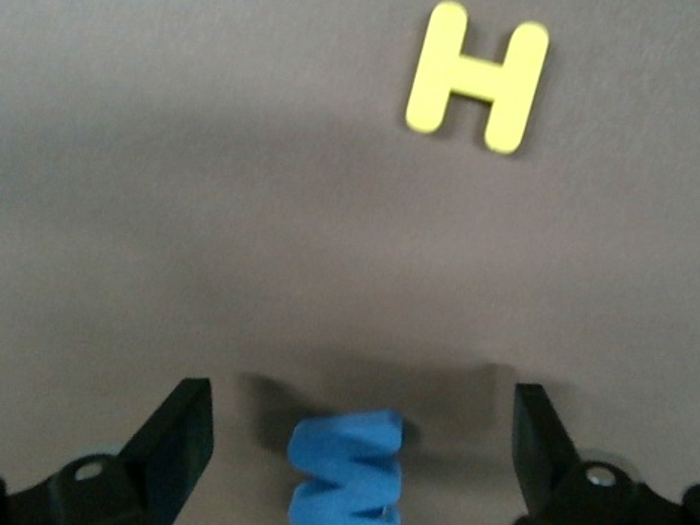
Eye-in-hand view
1. Lateral shift needed to align the end effector with the blue zigzag letter seen at <346, 504>? Use a full sentence.
The lateral offset of the blue zigzag letter seen at <346, 504> from the gripper fingertips is 0.4 cm left.
2. How far vertically does the blue zigzag letter seen at <346, 504> sit from the gripper's forward line, in the gripper's own frame? Use a full sentence.
According to the wrist camera, the blue zigzag letter seen at <346, 504> sits relative to the claw's center line at 1.9 cm down.
